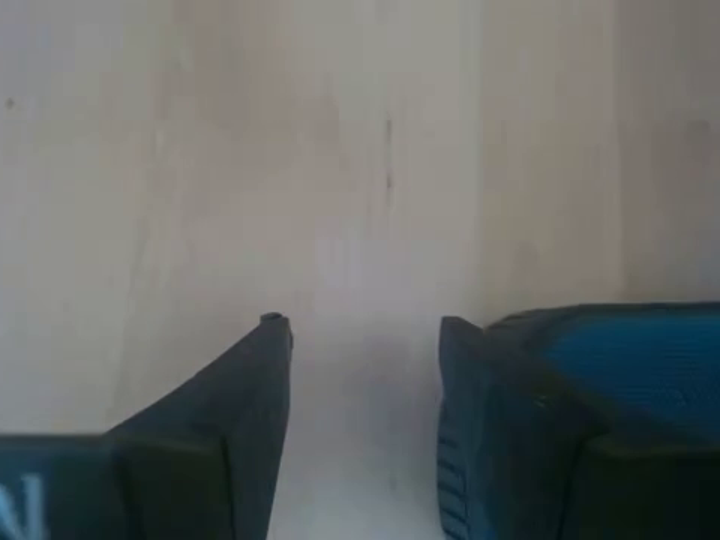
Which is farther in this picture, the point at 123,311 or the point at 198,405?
the point at 123,311

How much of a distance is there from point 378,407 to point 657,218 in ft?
0.349

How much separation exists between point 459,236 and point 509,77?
5.5cm

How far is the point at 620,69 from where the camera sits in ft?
0.541

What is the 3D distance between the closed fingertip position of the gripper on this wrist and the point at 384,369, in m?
0.025

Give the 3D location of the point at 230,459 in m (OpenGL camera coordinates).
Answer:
(-0.018, -0.026, -0.065)

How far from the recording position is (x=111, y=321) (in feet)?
0.386

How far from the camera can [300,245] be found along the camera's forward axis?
0.433 feet

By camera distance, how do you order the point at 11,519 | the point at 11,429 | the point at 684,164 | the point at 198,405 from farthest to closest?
the point at 684,164
the point at 11,429
the point at 198,405
the point at 11,519

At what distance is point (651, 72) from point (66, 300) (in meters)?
0.192

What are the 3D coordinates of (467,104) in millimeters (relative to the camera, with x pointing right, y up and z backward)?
(32, 50, -150)

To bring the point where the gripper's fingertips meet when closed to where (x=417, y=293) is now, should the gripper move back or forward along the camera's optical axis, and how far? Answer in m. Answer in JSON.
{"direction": "forward", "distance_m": 0.028}

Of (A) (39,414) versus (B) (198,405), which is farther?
(A) (39,414)

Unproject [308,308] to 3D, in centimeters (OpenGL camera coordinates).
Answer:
(-1.4, -1.0, -13.0)

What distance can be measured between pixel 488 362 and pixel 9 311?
112 millimetres

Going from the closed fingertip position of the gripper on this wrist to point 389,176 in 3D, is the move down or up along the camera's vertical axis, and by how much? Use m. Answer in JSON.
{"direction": "up", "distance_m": 0.046}

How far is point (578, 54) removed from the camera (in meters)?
0.162

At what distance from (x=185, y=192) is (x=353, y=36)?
0.069 metres

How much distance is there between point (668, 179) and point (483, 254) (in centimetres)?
6.9

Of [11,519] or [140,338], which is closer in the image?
[11,519]

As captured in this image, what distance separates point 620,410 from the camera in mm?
70

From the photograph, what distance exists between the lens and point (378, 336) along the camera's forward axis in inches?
5.24

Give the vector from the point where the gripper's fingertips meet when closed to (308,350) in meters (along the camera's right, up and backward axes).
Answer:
(-0.014, -0.003, -0.018)

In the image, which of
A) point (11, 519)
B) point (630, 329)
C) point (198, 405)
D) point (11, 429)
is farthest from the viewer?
point (630, 329)

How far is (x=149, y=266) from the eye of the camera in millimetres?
122

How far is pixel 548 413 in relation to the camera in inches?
2.65

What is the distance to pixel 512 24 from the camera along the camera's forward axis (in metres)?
0.158
